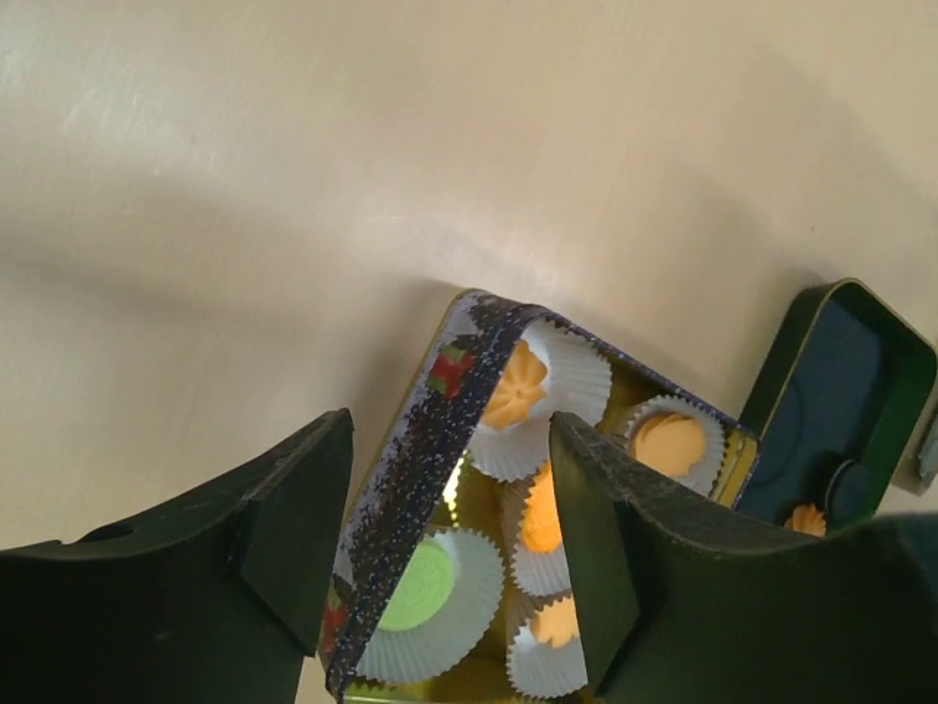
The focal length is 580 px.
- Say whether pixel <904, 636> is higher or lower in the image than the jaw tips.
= Lower.
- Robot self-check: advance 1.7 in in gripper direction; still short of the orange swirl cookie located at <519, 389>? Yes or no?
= Yes.
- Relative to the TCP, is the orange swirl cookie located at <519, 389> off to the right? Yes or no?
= Yes.
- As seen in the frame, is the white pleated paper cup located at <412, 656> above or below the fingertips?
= Below.
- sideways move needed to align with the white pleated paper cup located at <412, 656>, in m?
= left 0.020
